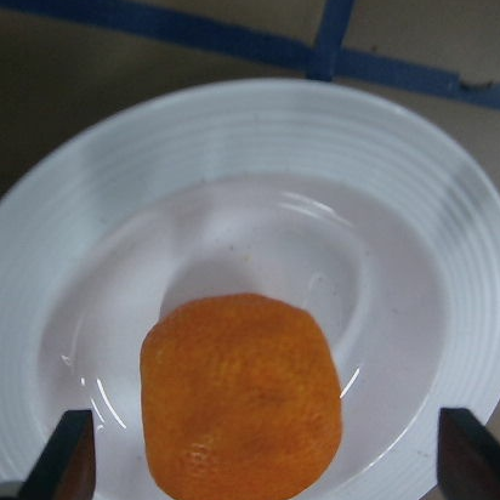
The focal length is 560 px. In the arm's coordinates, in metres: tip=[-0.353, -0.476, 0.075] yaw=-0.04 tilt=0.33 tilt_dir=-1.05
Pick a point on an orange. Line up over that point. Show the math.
Orange: pixel (242, 386)
Where the gripper would land: (248, 388)
Error right in the picture ≈ -0.001 m
Error up in the picture ≈ 0.000 m
Picture right, in the arm's axes = (cos(yaw), sin(yaw)) = (cos(-0.04), sin(-0.04)) = (0.999, -0.040)
Picture up, in the arm's axes = (-sin(yaw), cos(yaw)) = (0.040, 0.999)
Move = error right × picture right + error up × picture up = -0.001 × (0.999, -0.040) + 0.000 × (0.040, 0.999) = (-0.001, 0.000) m
Target = tip + move = (-0.353, -0.476) + (-0.001, 0.000) = (-0.354, -0.476) m
Length of the move = √((-0.001)² + 0.000²) = 0.001 m
Already lined up (within 0.02 m)? 0.001 < 0.02, so yes
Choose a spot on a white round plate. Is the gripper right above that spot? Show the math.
White round plate: pixel (314, 195)
Where the gripper would land: (248, 388)
Error right in the picture ≈ 0.033 m
Error up in the picture ≈ 0.047 m
Picture right, in the arm's axes = (cos(yaw), sin(yaw)) = (cos(-0.04), sin(-0.04)) = (0.999, -0.040)
Picture up, in the arm's axes = (-sin(yaw), cos(yaw)) = (0.040, 0.999)
Move = error right × picture right + error up × picture up = 0.033 × (0.999, -0.040) + 0.047 × (0.040, 0.999) = (0.035, 0.046) m
Target = tip + move = (-0.353, -0.476) + (0.035, 0.046) = (-0.318, -0.430) m
Length of the move = √(0.035² + 0.046²) = 0.058 m
Lined up (within 0.02 m)? 0.058 ≥ 0.02, so no
